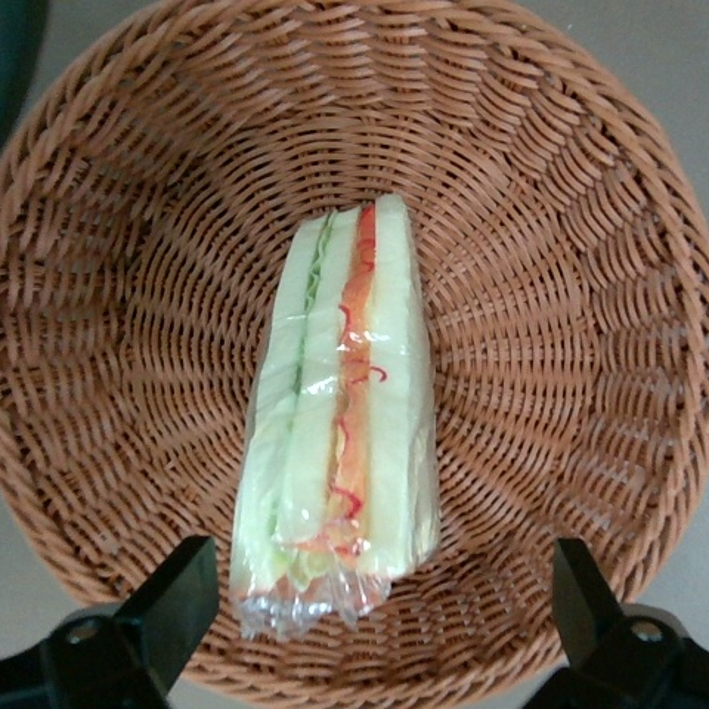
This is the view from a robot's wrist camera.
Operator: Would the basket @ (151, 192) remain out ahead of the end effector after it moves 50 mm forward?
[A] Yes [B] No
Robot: [A]
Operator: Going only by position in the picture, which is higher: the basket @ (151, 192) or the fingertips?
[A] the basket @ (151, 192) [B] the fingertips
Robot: [A]
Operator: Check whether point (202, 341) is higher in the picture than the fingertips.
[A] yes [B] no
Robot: [A]
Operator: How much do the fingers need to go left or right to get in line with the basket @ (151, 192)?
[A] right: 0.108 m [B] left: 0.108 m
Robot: [B]
